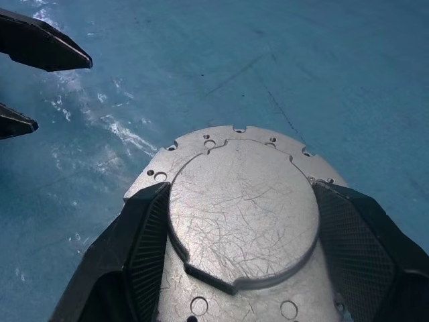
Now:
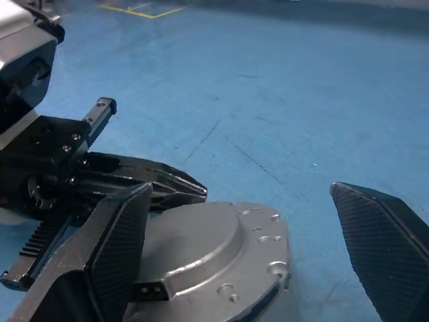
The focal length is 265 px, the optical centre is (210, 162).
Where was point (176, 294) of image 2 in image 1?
moved
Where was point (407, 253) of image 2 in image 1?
on the gripper
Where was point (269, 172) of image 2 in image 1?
[297, 131]
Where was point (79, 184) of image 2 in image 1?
moved
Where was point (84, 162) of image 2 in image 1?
moved
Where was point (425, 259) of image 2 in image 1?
on the gripper
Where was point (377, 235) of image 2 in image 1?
on the gripper
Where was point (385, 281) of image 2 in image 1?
on the gripper
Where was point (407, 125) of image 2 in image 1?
out of view
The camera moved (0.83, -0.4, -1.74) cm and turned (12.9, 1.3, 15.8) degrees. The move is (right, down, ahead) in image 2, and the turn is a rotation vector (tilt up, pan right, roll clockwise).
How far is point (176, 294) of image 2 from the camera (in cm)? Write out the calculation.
Match in image 1: it moved, so can't triangulate
Depth ≈ 8.5 cm
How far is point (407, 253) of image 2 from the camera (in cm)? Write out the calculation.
Match in image 1: it moves with the camera, so can't triangulate
Depth ≈ 6.3 cm
